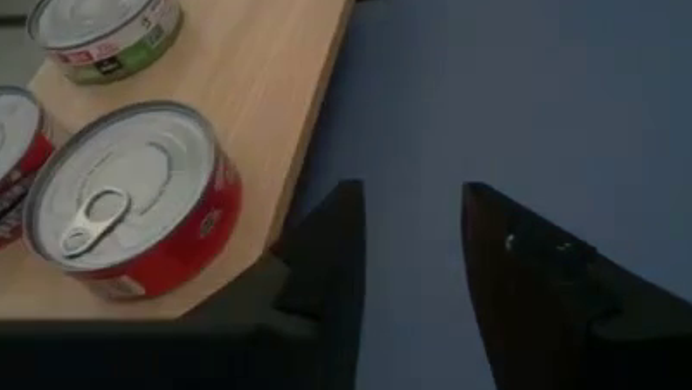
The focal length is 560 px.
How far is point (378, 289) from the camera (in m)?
0.263
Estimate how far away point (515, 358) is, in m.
0.078
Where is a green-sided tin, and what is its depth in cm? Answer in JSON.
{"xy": [107, 19], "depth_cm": 31.9}
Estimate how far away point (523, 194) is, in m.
0.278
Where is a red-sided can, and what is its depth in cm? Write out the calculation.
Location: (137, 188)
Endpoints: (67, 273), (211, 129)
Size in pixels = √((211 − 67)² + (273 − 129)²) = 204 px
Physical size ≈ 7.9 cm
Distance = focal length × physical size ÷ size in pixels = 560 × 7.9 ÷ 204 = 21.7 cm
